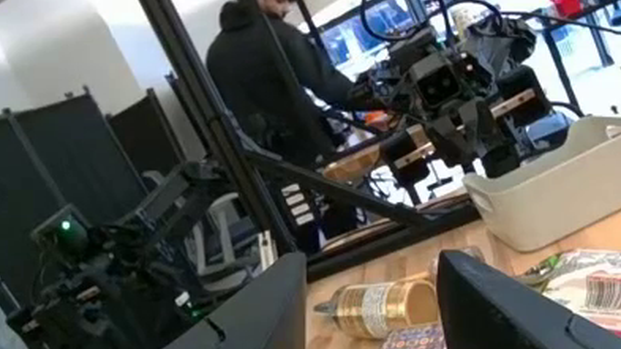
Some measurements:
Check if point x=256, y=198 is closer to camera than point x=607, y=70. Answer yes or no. Yes.
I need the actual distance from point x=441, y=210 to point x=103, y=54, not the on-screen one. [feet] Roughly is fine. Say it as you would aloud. Twelve feet.
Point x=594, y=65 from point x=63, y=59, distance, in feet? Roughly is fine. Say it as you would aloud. Thirteen feet.
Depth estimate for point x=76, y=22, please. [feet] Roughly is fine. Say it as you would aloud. Twelve feet.
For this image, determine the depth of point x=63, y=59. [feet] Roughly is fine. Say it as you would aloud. Twelve feet.
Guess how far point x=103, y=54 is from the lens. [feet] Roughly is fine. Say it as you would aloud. Twelve feet.
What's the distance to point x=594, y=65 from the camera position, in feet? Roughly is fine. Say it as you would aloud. Fourteen feet.
